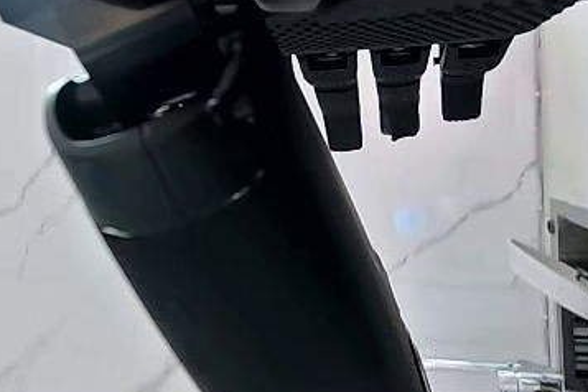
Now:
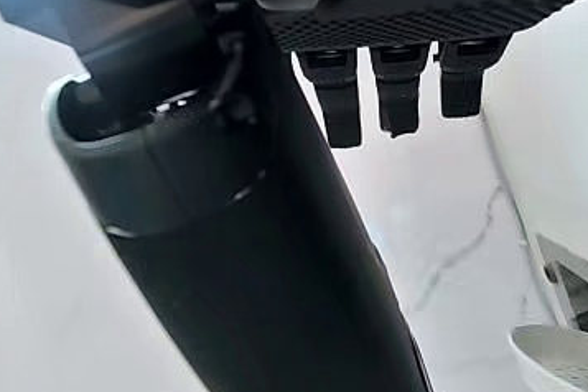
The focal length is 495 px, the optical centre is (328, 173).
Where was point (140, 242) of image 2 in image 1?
on the gripper
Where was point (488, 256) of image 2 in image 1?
[508, 209]
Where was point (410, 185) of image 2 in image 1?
[465, 140]
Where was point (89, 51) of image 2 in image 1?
on the gripper
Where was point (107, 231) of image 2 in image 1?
on the gripper
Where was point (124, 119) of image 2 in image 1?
on the gripper
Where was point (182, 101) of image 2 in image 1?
on the gripper
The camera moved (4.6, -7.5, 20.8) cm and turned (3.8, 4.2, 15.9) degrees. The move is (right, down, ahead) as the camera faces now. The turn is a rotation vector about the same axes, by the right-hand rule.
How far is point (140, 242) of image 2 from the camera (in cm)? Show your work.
In image 1: it moves with the camera, so can't triangulate
Estimated depth ≈ 5.9 cm
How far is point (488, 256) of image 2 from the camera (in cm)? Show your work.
In image 1: (508, 209)
Lens distortion: small
Corrected for the turn = (508, 209) rotated by (-3.8, -4.2, -15.9) degrees = (476, 196)
Shift in y = 196 − 256 = -60 px
Pixels from centre = 196 − 173 = 23 px
Depth = (focal length × move down − pixels from centre × move ahead) ÷ shift = (495 × (-7.5) − 23 × 20.8) ÷ (-60) = (-3712.5 − 478.4) ÷ (-60) = -4190.9 ÷ (-60) = 69.8 cm
